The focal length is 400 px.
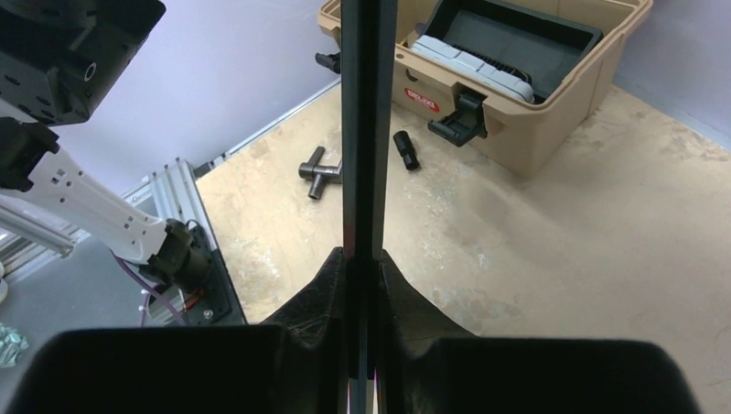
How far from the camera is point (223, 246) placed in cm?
71.1

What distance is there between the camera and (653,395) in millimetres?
31

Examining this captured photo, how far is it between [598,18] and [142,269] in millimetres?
722

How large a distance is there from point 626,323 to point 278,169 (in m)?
0.603

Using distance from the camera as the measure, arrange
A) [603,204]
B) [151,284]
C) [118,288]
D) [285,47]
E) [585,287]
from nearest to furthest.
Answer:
1. [585,287]
2. [603,204]
3. [151,284]
4. [118,288]
5. [285,47]

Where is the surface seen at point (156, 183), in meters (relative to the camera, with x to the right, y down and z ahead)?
(-0.444, -0.050, 0.843)

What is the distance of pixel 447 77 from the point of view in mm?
519

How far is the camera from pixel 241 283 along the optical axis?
26.05 inches

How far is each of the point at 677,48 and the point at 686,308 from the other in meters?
0.355

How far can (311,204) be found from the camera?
2.297 ft

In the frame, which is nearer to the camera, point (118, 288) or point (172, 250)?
point (172, 250)

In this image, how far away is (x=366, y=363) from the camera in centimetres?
11.7

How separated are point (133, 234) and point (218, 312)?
0.188 m

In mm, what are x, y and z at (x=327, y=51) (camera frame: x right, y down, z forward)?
(-81, -327, 838)

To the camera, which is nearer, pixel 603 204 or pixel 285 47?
pixel 603 204

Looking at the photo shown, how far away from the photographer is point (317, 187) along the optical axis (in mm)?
696

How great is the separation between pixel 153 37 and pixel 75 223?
379 mm

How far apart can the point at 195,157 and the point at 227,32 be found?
0.286 meters

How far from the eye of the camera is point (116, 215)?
0.487 m

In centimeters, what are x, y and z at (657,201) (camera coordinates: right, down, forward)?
(39.2, -0.8, 52.6)

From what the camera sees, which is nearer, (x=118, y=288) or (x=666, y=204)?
(x=666, y=204)

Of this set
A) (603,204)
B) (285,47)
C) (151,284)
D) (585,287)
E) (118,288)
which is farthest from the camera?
(285,47)

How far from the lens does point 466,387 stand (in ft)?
0.120
